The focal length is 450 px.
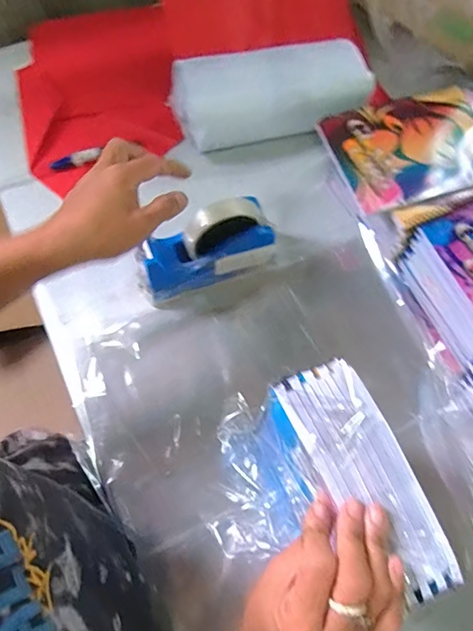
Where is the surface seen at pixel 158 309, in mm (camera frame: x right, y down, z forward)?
(-92, -6, 540)

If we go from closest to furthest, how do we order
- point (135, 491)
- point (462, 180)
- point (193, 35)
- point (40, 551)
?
point (40, 551) < point (135, 491) < point (462, 180) < point (193, 35)

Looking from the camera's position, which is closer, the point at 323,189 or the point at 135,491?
the point at 135,491

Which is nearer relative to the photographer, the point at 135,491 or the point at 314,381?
the point at 314,381

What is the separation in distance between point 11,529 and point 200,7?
2.250 ft

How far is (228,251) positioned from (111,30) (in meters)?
0.435

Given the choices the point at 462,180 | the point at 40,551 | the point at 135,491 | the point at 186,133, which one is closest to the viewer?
the point at 40,551

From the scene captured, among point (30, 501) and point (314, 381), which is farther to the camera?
point (314, 381)

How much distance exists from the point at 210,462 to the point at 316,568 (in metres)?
0.246

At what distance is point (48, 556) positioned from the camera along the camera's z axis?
0.798ft

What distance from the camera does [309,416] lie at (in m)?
0.296

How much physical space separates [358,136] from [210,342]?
0.305 metres

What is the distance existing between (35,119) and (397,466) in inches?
25.56

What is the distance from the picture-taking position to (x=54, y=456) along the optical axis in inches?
18.88

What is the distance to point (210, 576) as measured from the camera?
43.0 centimetres

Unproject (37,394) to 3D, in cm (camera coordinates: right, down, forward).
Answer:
(-27.8, 11.2, 63.0)

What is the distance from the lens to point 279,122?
1.989 ft

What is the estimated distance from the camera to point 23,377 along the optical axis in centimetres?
63.3

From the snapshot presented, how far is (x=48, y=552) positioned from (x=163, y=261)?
1.054ft

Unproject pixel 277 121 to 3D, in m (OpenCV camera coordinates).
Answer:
(0.054, -0.256, 0.604)

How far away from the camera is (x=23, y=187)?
2.031 feet

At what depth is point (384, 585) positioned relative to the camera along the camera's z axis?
0.242 meters

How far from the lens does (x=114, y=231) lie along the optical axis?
35.4 centimetres
